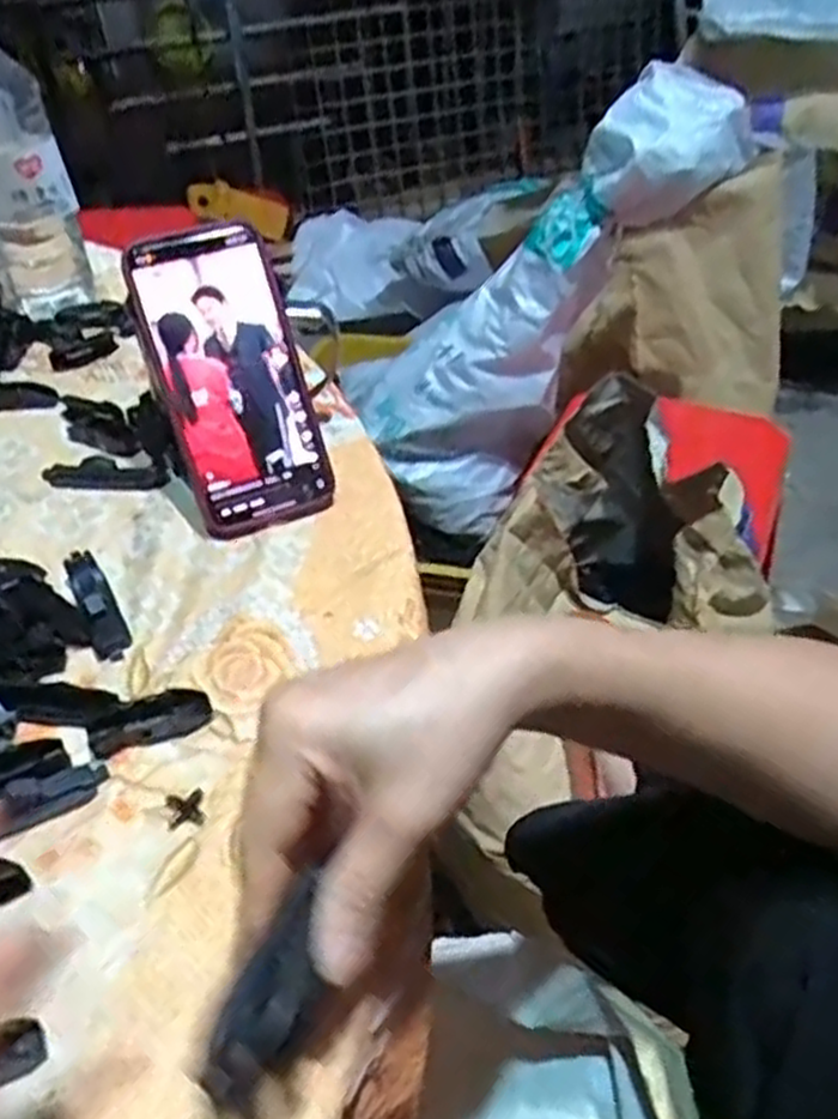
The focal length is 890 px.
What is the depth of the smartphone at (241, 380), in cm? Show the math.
Opposite edges: (184, 231), (272, 526)
Actual size across the line of sight ≈ 17.0 cm
Size in the image = √((272 - 184)² + (526 - 231)²) = 308 px
Depth = focal length · actual size / size in the image = 890 · 17.0 / 308 = 49.1 cm
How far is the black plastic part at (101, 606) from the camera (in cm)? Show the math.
Opposite edges: (76, 551), (118, 660)
Actual size across the line of sight ≈ 5.9 cm
Size in the image = √((118 - 76)² + (660 - 551)²) = 117 px
Depth = focal length · actual size / size in the image = 890 · 5.9 / 117 = 44.9 cm
